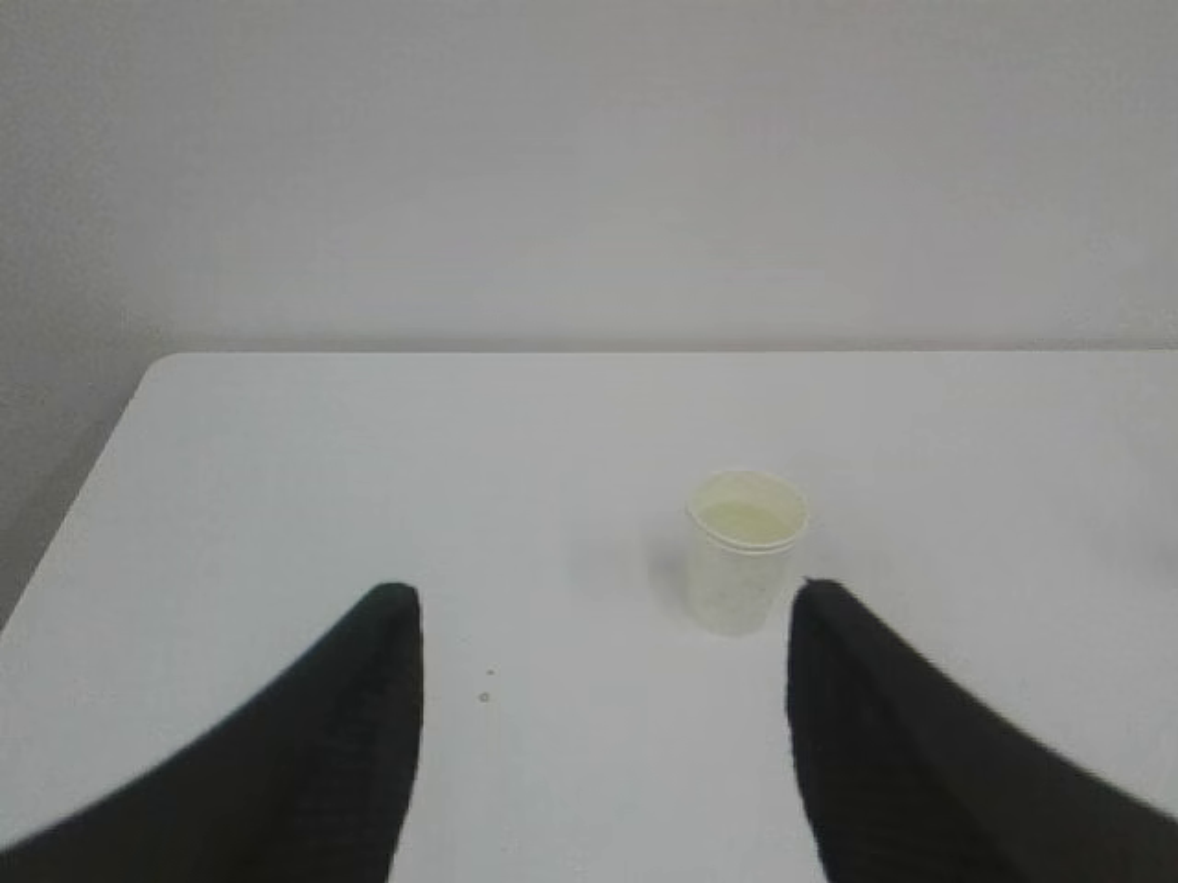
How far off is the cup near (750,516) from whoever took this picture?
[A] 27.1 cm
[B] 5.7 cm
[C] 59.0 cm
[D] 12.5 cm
[C]

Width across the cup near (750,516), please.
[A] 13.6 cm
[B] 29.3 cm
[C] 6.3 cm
[C]

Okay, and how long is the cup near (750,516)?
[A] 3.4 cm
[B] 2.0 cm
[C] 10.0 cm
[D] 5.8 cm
[C]

